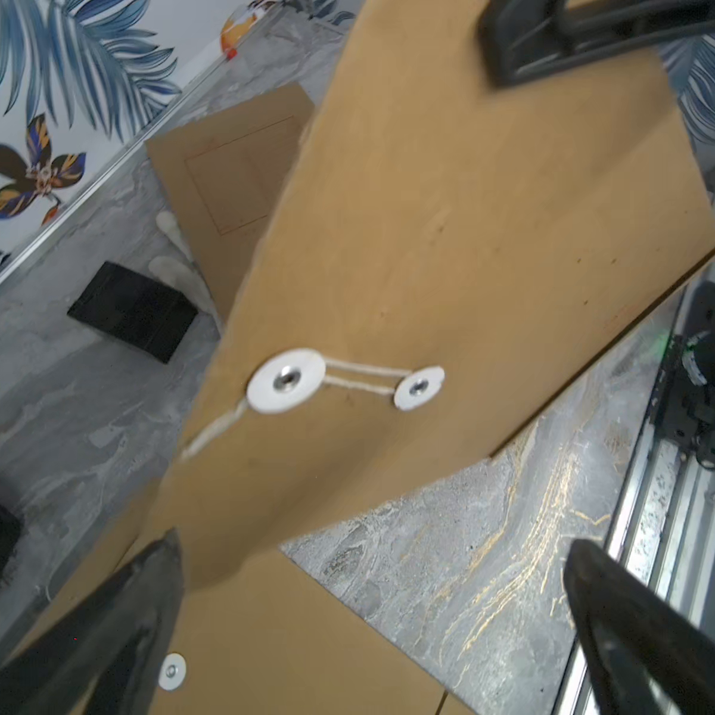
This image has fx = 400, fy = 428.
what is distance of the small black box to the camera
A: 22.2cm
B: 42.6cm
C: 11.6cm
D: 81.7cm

B

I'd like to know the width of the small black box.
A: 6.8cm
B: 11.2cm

A

